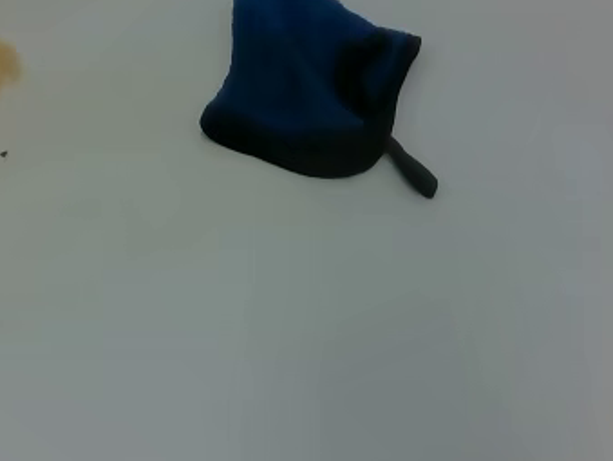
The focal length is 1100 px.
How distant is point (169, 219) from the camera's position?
0.560 meters

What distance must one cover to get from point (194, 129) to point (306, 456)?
19.5 cm

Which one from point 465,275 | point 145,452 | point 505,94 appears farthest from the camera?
point 505,94

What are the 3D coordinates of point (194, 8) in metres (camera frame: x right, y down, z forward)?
(-0.065, -0.129, 0.641)

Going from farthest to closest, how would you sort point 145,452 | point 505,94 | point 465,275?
point 505,94, point 465,275, point 145,452

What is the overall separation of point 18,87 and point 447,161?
0.237 metres

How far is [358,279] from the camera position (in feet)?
1.798

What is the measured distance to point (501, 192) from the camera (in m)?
0.583

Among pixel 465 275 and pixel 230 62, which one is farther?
pixel 230 62

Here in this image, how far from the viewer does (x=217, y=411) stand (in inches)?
19.84

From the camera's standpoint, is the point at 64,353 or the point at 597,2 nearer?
the point at 64,353

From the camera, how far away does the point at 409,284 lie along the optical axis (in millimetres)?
549

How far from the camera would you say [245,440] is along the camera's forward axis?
1.630ft

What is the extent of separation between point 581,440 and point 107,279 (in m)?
0.234

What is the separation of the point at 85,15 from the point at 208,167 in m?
0.130

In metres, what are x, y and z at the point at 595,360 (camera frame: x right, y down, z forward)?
(0.135, 0.062, 0.532)

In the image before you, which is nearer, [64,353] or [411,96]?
[64,353]

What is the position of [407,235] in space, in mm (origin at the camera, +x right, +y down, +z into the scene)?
(51, 3, 564)

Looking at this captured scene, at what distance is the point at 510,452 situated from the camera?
0.503 meters

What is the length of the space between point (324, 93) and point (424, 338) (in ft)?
0.498

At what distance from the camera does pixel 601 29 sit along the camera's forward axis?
2.131ft

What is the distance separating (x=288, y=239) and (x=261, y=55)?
12.0 centimetres

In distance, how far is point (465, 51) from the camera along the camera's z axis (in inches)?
24.99
